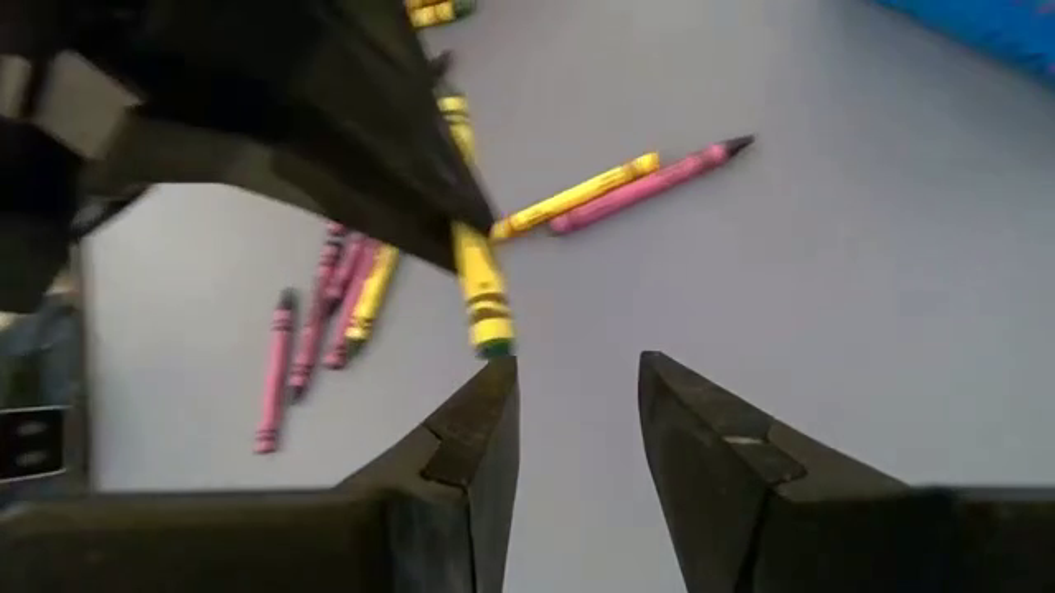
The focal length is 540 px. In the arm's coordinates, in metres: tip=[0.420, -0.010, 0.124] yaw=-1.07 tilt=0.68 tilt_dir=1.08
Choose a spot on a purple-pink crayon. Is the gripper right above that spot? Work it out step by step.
Purple-pink crayon: at (712, 157)
Going straight down, the gripper lands at: (672, 393)
Error right in the image ≈ 0.022 m
Error up in the image ≈ 0.095 m
Image right, in the arm's axes = (cos(yaw), sin(yaw)) = (cos(-1.07), sin(-1.07)) = (0.480, -0.877)
Image up, in the arm's axes = (-sin(yaw), cos(yaw)) = (0.877, 0.480)
Move = error right * image right + error up * image up = 0.022 * (0.480, -0.877) + 0.095 * (0.877, 0.480) = (0.094, 0.026) m
Target = tip + move = (0.420, -0.010) + (0.094, 0.026) = (0.514, 0.016) m
Distance to move = sqrt(0.094^2 + 0.026^2) = 0.098 m
Lined up (within 0.02 m)? 0.098 >= 0.02, so no
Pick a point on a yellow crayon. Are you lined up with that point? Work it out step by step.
Yellow crayon: at (544, 211)
Going straight down, the gripper lands at: (672, 393)
Error right in the image ≈ -0.051 m
Error up in the image ≈ 0.082 m
Image right, in the arm's axes = (cos(yaw), sin(yaw)) = (cos(-1.07), sin(-1.07)) = (0.480, -0.877)
Image up, in the arm's axes = (-sin(yaw), cos(yaw)) = (0.877, 0.480)
Move = error right * image right + error up * image up = -0.051 * (0.480, -0.877) + 0.082 * (0.877, 0.480) = (0.047, 0.084) m
Target = tip + move = (0.420, -0.010) + (0.047, 0.084) = (0.467, 0.074) m
Distance to move = sqrt(0.047^2 + 0.084^2) = 0.096 m
Lined up (within 0.02 m)? 0.096 >= 0.02, so no
